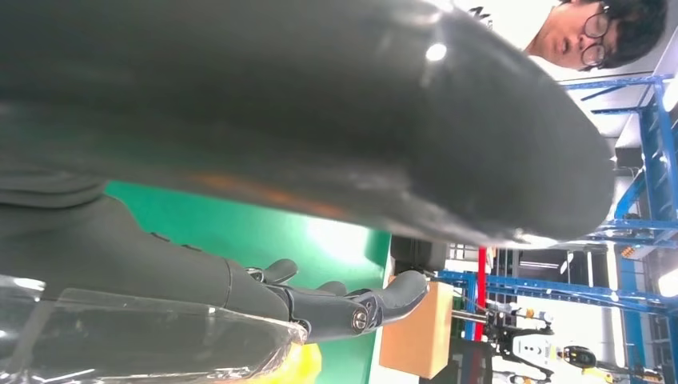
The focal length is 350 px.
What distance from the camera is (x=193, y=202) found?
313 mm

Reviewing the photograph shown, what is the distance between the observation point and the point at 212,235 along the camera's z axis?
0.335 meters

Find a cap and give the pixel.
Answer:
[121,340]
